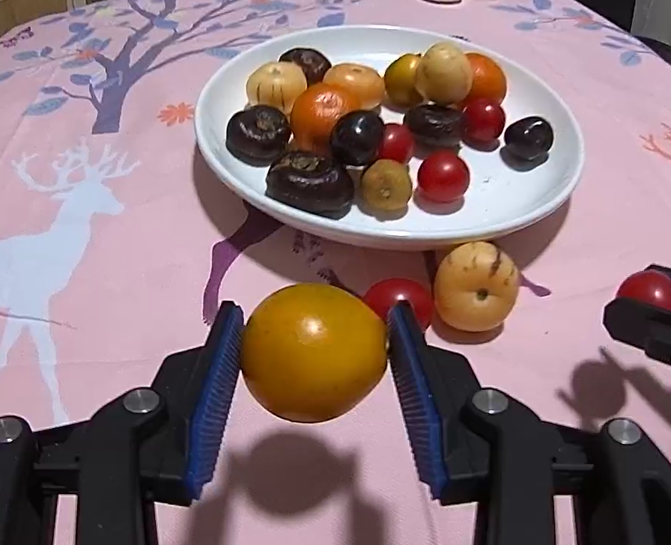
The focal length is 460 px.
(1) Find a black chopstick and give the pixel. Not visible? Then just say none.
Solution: none
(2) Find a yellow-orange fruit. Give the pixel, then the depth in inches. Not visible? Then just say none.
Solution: 314,361, 4.2 in
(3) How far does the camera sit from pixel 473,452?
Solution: Close to 2.8 in.
